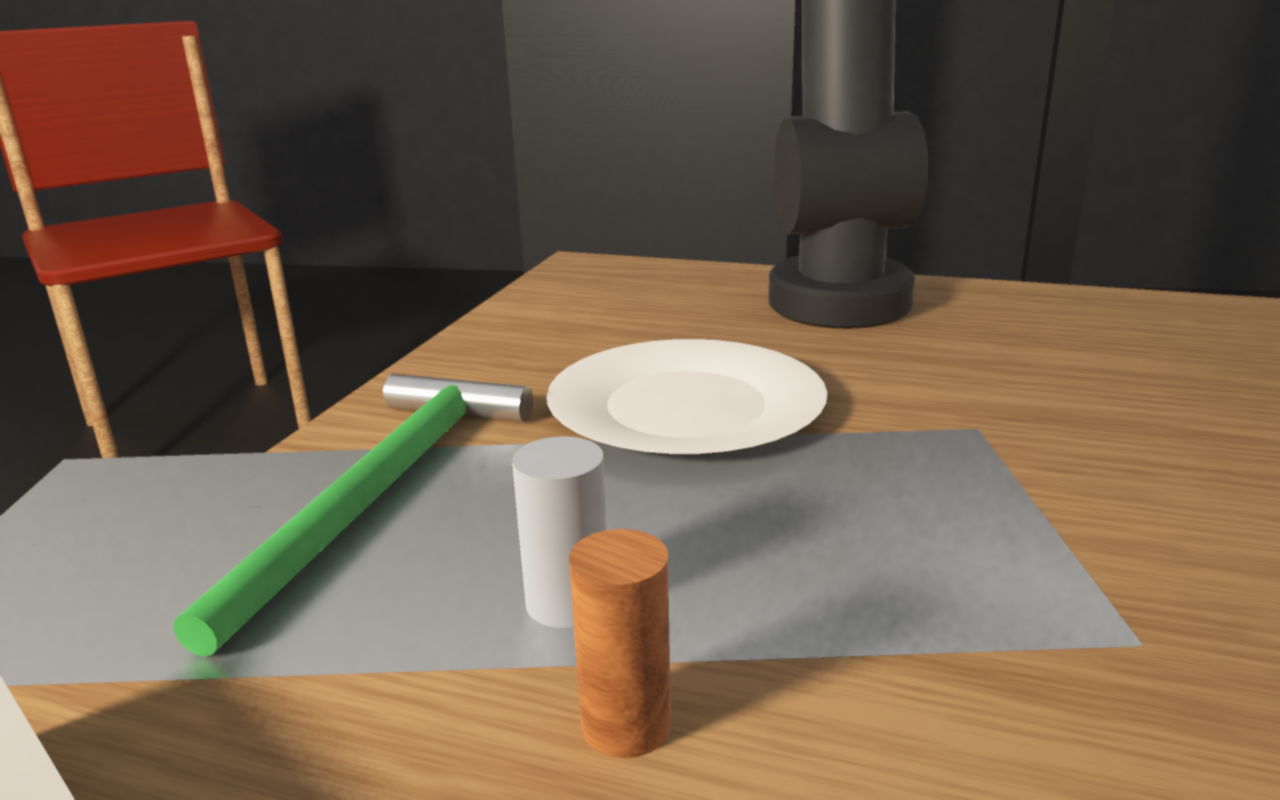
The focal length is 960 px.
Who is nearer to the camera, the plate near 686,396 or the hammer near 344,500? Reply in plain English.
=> In the depth comparison of the plate near 686,396 and the hammer near 344,500, the closer one is the hammer.
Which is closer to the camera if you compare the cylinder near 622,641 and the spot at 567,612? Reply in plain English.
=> Comparing the cylinder near 622,641 with the spot at 567,612, the nearer to the camera is the cylinder near 622,641.
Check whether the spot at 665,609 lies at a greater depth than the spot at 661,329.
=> no
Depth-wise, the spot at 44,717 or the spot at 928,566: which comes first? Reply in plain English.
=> Of the spot at 928,566 and the spot at 44,717, the one nearer the lens is the spot at 44,717.
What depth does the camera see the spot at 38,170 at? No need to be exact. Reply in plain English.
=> The z-distance from the camera to the spot at 38,170 is 201 cm.
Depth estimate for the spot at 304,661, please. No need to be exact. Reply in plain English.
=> From the look of it, the spot at 304,661 is 47 cm from the camera.
